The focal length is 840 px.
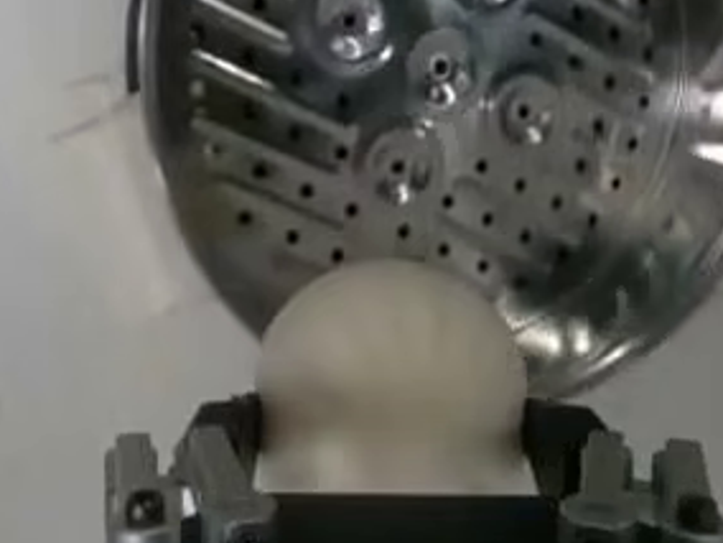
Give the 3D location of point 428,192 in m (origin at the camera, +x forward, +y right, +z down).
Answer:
(0.414, 0.033, -0.040)

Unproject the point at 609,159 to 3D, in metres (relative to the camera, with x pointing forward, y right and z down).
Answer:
(0.445, 0.133, -0.060)

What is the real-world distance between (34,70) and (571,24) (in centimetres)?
30.2

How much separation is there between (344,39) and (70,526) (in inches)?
14.29

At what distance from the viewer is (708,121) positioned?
0.43 meters

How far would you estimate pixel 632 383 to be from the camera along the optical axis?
616 millimetres

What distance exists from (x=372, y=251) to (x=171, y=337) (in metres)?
0.19

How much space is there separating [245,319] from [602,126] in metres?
0.23

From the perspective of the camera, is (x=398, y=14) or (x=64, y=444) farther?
(x=64, y=444)

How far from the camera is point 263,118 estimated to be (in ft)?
1.25

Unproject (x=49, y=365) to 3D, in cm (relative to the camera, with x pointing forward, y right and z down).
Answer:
(51.6, -19.2, 5.8)

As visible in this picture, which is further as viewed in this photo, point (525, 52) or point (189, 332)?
point (189, 332)

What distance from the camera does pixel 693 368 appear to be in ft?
1.98

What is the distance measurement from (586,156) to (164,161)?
23.7 cm

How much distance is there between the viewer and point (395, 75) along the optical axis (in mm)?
395

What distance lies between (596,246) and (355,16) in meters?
0.18

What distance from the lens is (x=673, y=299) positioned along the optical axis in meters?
0.40

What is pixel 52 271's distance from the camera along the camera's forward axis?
504 mm

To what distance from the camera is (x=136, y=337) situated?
0.53 m

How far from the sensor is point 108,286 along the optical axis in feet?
1.70

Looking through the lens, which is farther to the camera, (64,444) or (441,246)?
(64,444)

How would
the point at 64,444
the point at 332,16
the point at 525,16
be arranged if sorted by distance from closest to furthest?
the point at 332,16
the point at 525,16
the point at 64,444

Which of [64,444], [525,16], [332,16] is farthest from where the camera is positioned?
[64,444]
